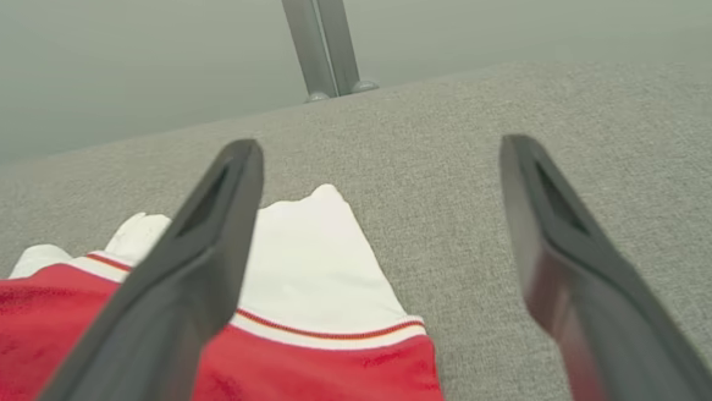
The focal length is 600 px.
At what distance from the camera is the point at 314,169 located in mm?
386

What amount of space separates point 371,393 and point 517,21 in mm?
647

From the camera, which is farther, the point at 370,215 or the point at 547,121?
the point at 547,121

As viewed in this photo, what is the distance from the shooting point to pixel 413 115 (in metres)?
0.430

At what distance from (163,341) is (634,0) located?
0.817 metres

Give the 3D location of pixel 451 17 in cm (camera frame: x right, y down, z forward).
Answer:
(12.4, -23.5, 74.9)

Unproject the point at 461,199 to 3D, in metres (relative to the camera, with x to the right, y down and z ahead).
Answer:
(0.057, -0.001, 0.331)

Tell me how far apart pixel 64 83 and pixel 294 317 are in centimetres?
66.0

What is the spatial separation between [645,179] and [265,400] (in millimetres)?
230

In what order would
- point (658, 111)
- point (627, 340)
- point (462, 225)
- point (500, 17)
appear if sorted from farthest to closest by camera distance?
point (500, 17)
point (658, 111)
point (462, 225)
point (627, 340)

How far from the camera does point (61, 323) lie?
0.229 meters

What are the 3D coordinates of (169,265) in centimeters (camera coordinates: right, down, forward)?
(-2.5, 0.9, 8.3)

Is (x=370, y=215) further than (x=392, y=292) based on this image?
Yes

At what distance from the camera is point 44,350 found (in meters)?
0.228

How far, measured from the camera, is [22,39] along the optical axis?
2.424ft

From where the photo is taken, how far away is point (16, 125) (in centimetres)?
80.7

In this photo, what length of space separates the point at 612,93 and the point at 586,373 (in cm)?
36.9

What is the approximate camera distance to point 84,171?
17.97 inches

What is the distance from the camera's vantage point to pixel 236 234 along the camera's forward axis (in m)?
0.092

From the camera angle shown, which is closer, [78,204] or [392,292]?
[392,292]

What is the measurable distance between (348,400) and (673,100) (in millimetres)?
296

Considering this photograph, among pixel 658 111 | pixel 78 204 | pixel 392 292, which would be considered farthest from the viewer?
pixel 78 204

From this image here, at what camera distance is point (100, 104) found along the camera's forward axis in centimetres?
79.4
